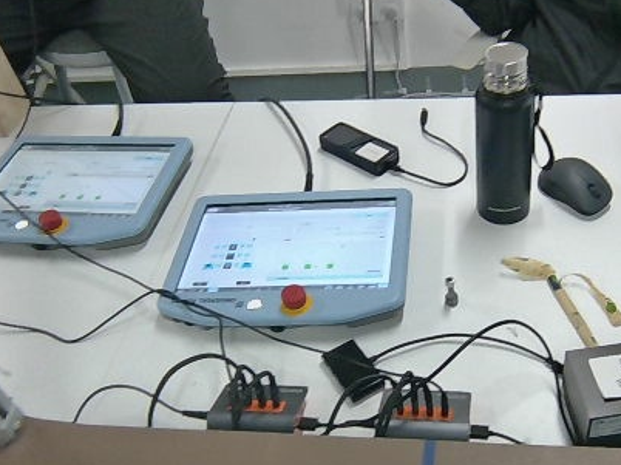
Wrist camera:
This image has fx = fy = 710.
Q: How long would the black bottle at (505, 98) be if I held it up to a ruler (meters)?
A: It's about 0.23 meters long.
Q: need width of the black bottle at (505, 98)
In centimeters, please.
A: Probably around 6 centimeters.
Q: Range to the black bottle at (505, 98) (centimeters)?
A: 80 centimeters.
